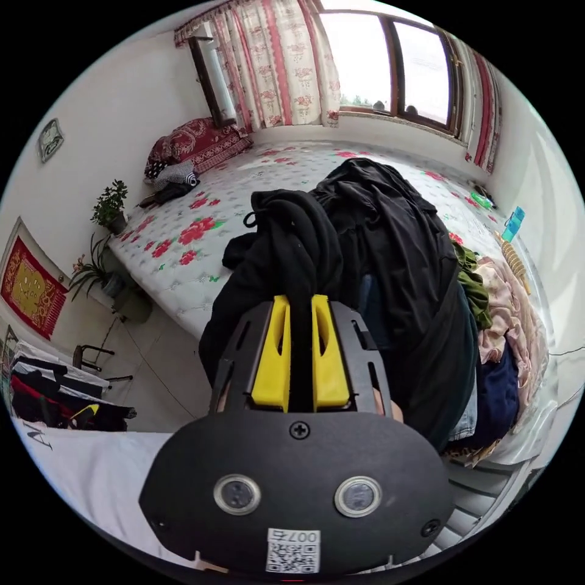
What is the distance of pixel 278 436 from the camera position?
0.043m

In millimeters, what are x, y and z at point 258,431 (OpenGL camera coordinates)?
(-11, -42, -44)

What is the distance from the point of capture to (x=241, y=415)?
1.90 inches

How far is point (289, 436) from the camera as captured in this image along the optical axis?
1.70 inches

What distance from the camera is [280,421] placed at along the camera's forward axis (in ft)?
0.154

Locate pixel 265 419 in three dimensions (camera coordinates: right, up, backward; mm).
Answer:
(-9, -39, -47)

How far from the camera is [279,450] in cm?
3.9

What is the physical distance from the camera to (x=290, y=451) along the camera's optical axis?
39mm

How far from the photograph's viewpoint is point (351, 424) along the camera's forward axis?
0.045m

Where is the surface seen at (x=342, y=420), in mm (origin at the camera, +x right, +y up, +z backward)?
(15, -39, -46)

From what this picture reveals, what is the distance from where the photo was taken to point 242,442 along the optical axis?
0.041m

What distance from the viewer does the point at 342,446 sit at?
39mm
